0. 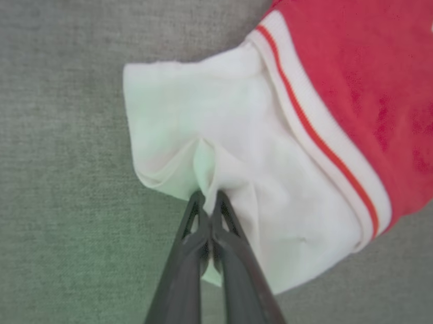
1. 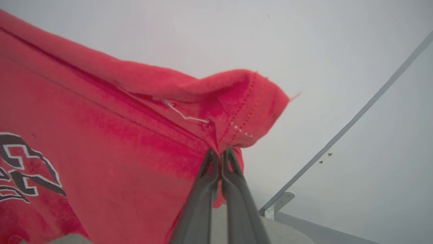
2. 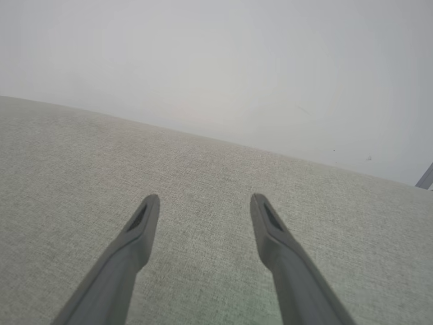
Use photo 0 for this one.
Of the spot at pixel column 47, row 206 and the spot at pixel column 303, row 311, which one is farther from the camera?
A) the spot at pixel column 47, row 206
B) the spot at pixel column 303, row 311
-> B) the spot at pixel column 303, row 311
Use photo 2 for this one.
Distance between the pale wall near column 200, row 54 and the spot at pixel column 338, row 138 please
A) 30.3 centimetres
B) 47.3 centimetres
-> A) 30.3 centimetres
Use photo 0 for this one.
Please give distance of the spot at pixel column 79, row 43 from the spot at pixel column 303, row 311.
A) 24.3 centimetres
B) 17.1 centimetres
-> B) 17.1 centimetres
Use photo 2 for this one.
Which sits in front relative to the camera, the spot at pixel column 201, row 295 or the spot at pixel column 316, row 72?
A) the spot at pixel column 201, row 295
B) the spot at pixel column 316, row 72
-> A) the spot at pixel column 201, row 295
